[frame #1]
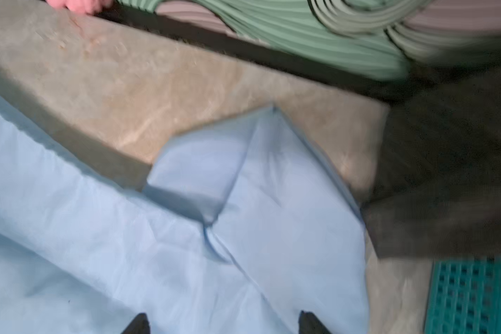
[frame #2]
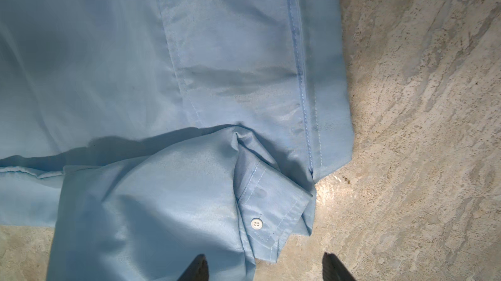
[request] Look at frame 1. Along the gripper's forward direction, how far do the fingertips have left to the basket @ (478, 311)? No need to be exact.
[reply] About 65 mm.
